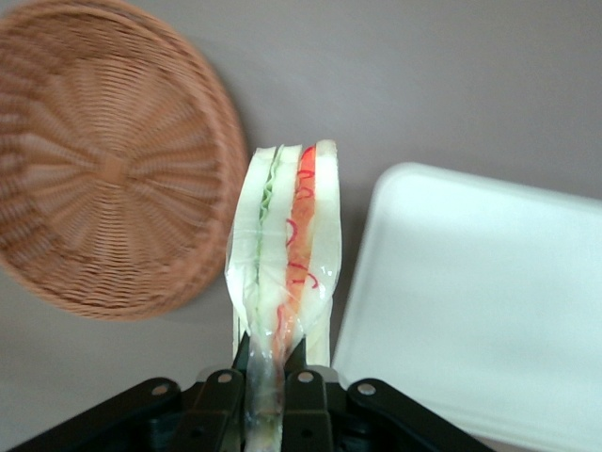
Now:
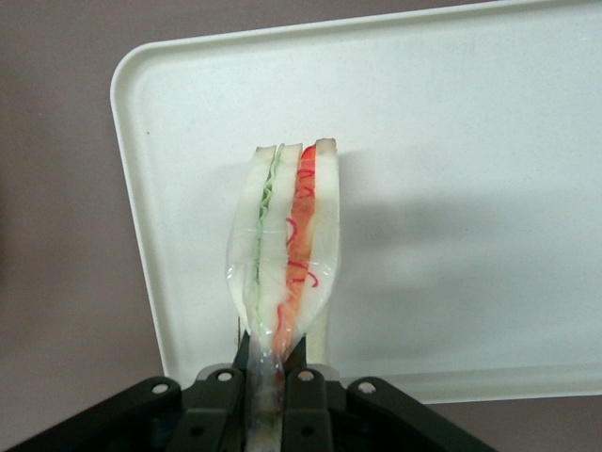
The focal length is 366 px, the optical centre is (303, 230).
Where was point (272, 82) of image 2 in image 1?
[482, 210]
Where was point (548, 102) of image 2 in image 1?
out of view
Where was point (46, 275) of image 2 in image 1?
hidden
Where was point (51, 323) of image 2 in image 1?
hidden
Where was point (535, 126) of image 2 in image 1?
out of view
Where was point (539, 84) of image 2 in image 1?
out of view
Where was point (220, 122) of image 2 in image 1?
[438, 223]
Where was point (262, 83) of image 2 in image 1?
[476, 209]
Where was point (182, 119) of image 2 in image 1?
[414, 212]
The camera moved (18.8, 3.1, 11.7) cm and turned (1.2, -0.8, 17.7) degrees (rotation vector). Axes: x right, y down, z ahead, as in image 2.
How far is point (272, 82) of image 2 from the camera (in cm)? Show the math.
Same point in image 1: (482, 210)
Lens distortion: small
With the camera's turn undone = (482, 210) rotated by (-1.2, 0.8, -17.7) degrees = (474, 163)
Parallax in x = 474 - 272 = 202 px
Pixels from centre = 474 - 303 = 171 px
Depth = (focal length * move right - pixels from centre * move ahead) / parallax = (366 * 18.8 - 171 * 11.7) / 202 = (6880.8 - 2000.7) / 202 = 4880.1 / 202 = 24.2 cm
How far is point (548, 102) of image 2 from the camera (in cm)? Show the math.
Same point in image 1: out of view, so can't triangulate
Depth by eye ~ 23.3 cm
